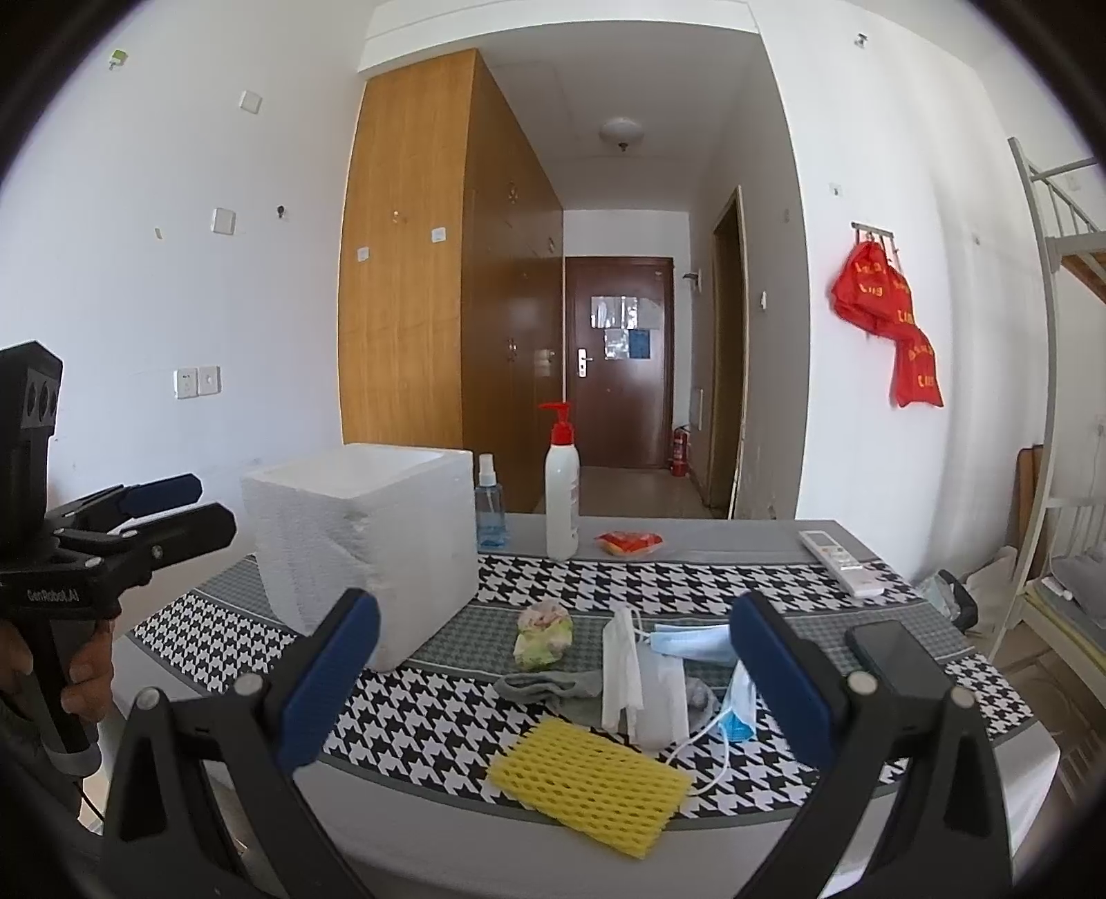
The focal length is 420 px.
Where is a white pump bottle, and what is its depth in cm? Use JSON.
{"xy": [562, 492], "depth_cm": 51.3}
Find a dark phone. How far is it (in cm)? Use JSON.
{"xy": [892, 654], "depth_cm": 26.8}
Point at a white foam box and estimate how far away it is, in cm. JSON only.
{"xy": [367, 547], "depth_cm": 28.4}
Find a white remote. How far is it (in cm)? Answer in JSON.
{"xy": [838, 552], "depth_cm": 47.0}
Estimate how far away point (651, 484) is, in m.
3.500
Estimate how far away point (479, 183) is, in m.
1.495
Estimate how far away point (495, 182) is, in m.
1.698
